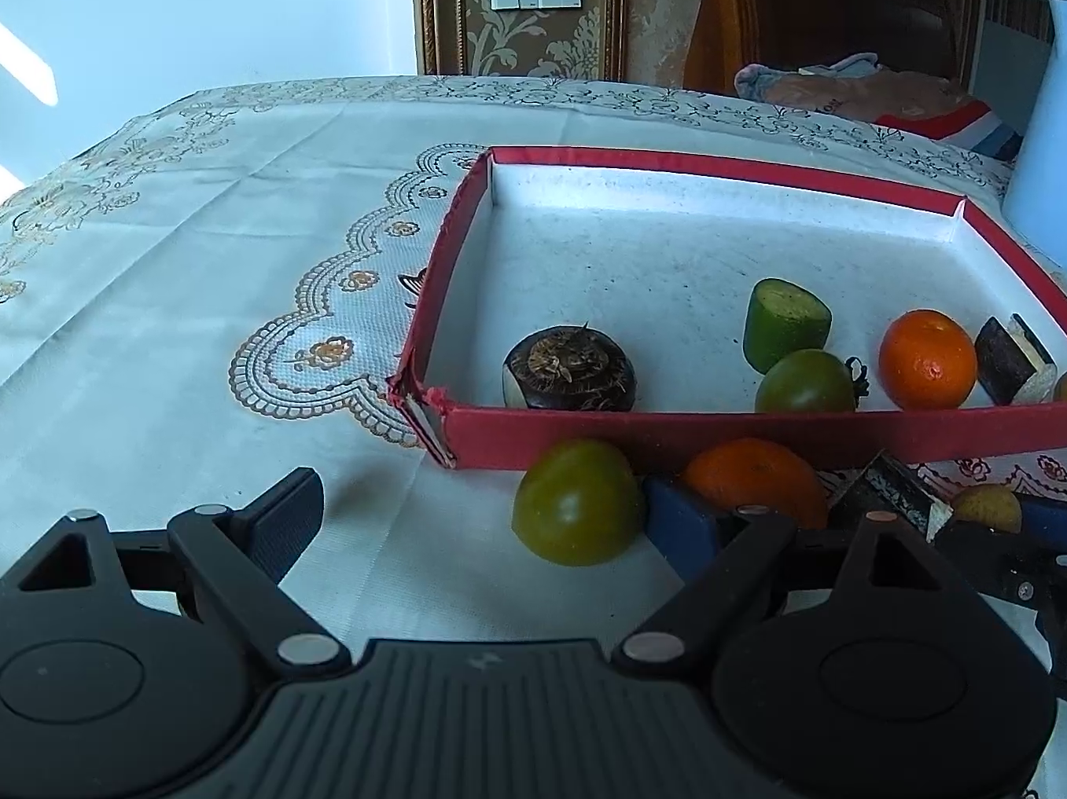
1. If a horizontal line swept down the image from its top edge, which would it touch first, the orange tomato at <928, 363> or the green tomato at <578, 508>?
the orange tomato
2. If the image were mirrored left-to-right, which side would the orange tomato at <928, 363> be on relative to the green tomato at <578, 508>, right or left?
left
3. If this photo were flipped upside down, would the orange tomato at <928, 363> appear above the green tomato at <578, 508>?
no
